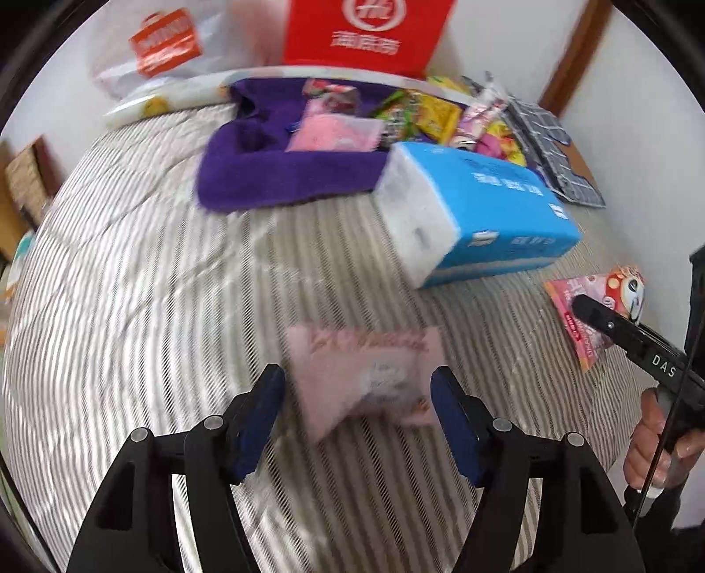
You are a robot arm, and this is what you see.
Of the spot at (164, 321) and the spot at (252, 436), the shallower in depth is the spot at (252, 436).
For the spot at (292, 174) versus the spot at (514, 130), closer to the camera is the spot at (292, 174).
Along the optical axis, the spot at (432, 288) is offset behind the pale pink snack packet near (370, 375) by 5 cm.
